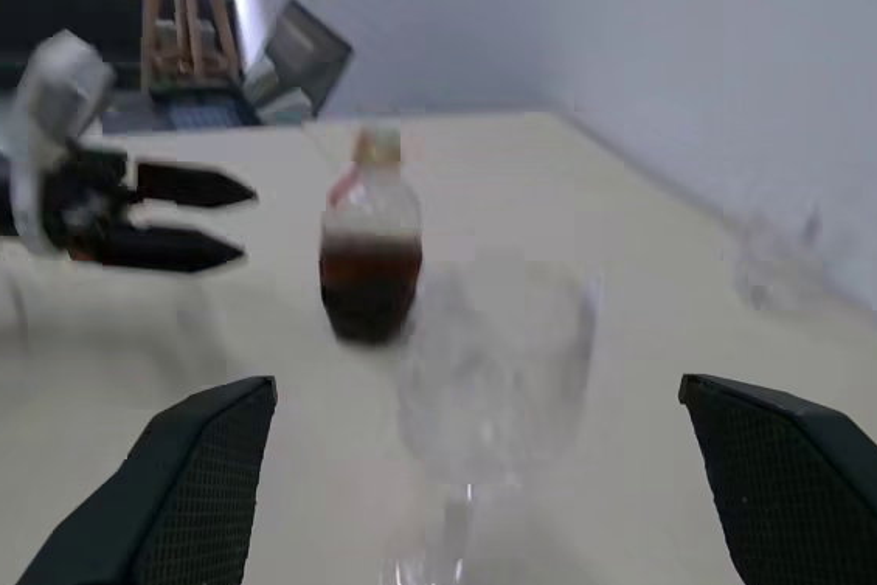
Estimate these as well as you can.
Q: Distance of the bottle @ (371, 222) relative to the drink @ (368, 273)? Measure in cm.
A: 3.5 cm
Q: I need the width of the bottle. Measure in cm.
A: 6.4 cm
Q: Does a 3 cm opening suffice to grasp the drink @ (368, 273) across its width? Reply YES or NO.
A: NO
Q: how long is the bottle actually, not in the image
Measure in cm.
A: 15.0 cm
